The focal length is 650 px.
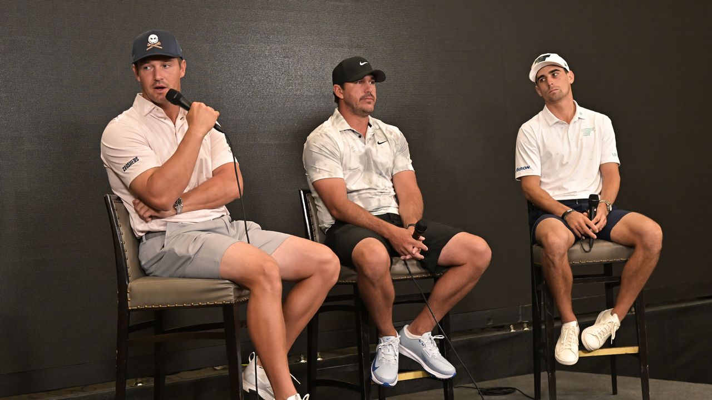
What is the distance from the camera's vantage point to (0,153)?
2678mm

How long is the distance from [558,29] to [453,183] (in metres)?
1.24

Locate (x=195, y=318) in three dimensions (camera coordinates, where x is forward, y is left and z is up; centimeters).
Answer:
(305, 76, -56)

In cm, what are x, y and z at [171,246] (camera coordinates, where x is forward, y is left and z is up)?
(215, 61, -16)

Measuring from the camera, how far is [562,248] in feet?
8.91

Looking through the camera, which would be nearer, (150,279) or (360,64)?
(150,279)

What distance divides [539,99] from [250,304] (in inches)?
101

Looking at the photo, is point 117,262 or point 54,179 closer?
point 117,262

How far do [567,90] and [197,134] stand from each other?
1.85 m

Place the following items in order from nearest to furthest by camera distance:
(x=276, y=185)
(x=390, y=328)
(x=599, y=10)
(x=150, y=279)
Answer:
1. (x=150, y=279)
2. (x=390, y=328)
3. (x=276, y=185)
4. (x=599, y=10)

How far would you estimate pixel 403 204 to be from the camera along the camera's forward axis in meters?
2.90

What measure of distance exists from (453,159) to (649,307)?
1.73m

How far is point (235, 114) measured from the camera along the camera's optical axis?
124 inches

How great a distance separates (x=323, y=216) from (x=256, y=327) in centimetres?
82

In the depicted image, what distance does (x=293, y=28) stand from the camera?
332 cm

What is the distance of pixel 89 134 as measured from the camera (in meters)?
2.83

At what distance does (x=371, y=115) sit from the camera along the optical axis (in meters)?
3.53

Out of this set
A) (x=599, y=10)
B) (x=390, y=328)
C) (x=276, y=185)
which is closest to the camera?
(x=390, y=328)

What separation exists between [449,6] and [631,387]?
2.27 metres

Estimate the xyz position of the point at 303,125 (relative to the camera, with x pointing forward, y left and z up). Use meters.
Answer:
(3.33, 0.27, 0.38)

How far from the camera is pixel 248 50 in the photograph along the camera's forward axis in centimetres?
320

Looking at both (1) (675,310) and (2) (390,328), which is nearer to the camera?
(2) (390,328)

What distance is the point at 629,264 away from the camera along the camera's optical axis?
2791 mm
